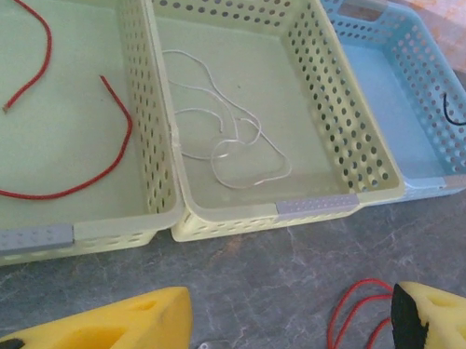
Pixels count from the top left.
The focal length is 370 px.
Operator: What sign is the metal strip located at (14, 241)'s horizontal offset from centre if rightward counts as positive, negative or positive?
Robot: negative
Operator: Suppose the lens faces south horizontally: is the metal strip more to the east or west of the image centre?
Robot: east
